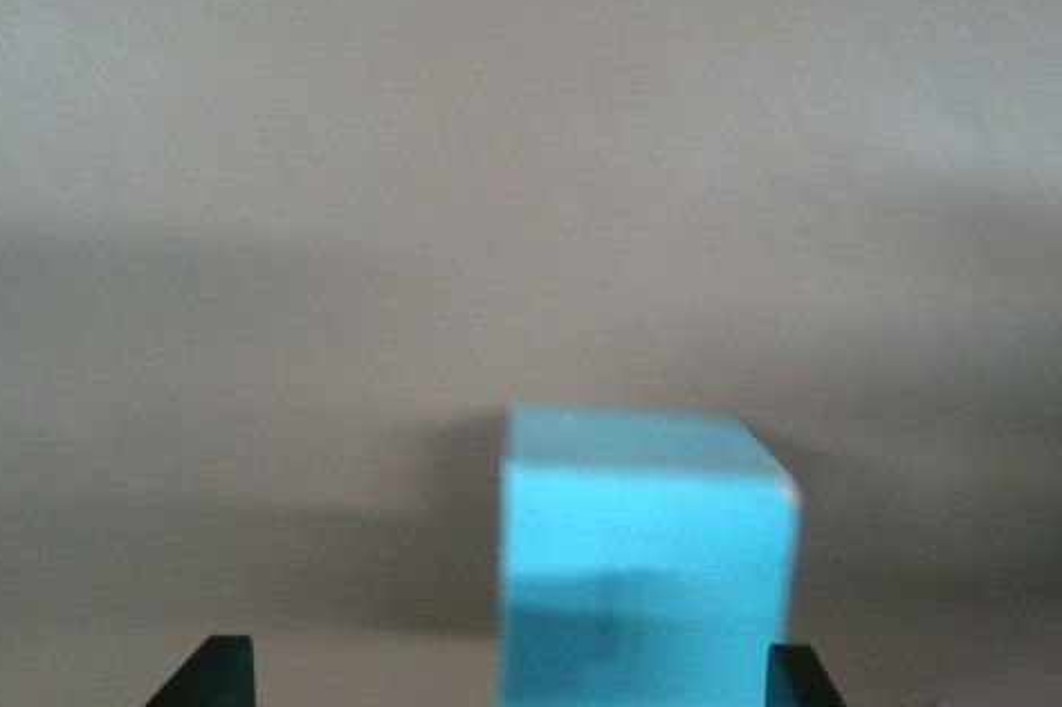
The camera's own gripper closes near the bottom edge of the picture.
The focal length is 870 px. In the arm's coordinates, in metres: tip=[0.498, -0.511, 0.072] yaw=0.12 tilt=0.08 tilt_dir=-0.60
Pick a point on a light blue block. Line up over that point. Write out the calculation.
Light blue block: at (643, 571)
Where the gripper would land: (511, 649)
Offset right in the image ≈ 0.027 m
Offset up in the image ≈ 0.016 m
Image right, in the arm's axes = (cos(yaw), sin(yaw)) = (cos(0.12), sin(0.12)) = (0.993, 0.120)
Image up, in the arm's axes = (-sin(yaw), cos(yaw)) = (-0.120, 0.993)
Move = offset right × image right + offset up × image up = 0.027 × (0.993, 0.120) + 0.016 × (-0.120, 0.993) = (0.025, 0.019) m
Goal = tip + move = (0.498, -0.511) + (0.025, 0.019) = (0.523, -0.492) m
Distance to move = √(0.025² + 0.019²) = 0.031 m
Lined up before the move (within 0.02 m)? 0.031 ≥ 0.02, so no
